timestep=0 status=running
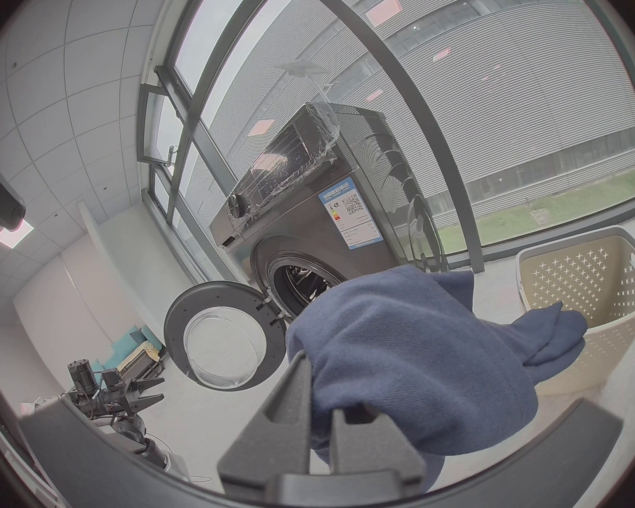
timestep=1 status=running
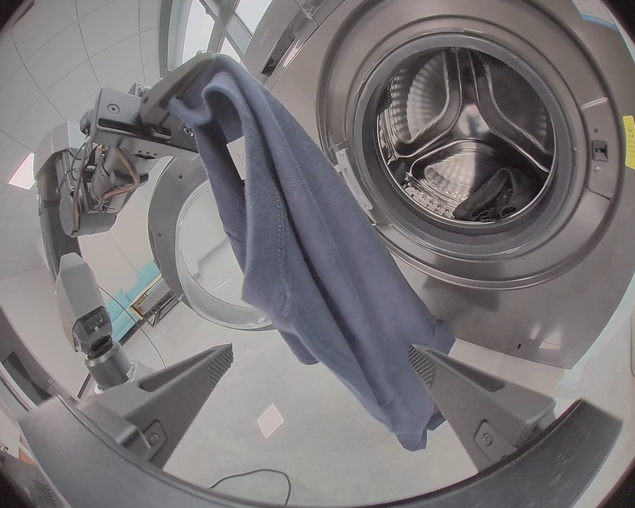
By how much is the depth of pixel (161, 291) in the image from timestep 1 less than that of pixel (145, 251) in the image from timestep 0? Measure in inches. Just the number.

32.2

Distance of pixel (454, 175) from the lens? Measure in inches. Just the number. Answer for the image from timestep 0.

25.2

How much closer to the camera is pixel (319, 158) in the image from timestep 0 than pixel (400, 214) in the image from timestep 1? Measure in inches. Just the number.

3.3

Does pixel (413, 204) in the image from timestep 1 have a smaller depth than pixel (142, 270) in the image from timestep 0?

Yes.

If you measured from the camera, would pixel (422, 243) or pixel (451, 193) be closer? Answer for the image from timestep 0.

pixel (422, 243)

